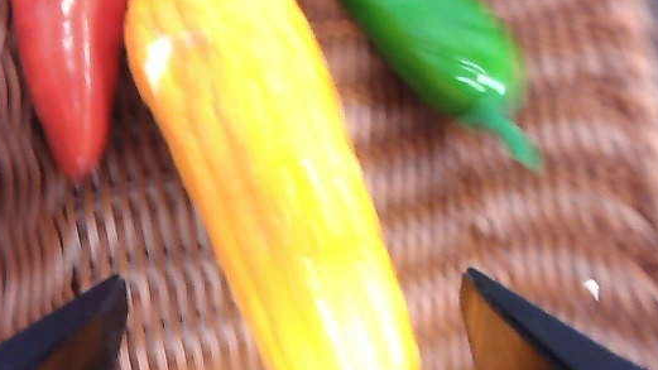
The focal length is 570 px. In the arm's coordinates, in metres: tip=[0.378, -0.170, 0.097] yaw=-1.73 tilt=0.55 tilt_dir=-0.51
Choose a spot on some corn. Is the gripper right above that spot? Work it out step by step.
Corn: at (275, 226)
Spot straight below the gripper: (286, 282)
Error right in the image: about -0.003 m
Error up in the image: about 0.013 m
Image right, in the arm's axes = (cos(yaw), sin(yaw)) = (cos(-1.73), sin(-1.73)) = (-0.159, -0.987)
Image up, in the arm's axes = (-sin(yaw), cos(yaw)) = (0.987, -0.159)
Move = error right * image right + error up * image up = -0.003 * (-0.159, -0.987) + 0.013 * (0.987, -0.159) = (0.013, 0.001) m
New position = tip + move = (0.378, -0.170) + (0.013, 0.001) = (0.391, -0.169) m
Length of the move = sqrt(0.013^2 + 0.001^2) = 0.013 m
Lined up (within 0.02 m)? 0.013 < 0.02, so yes
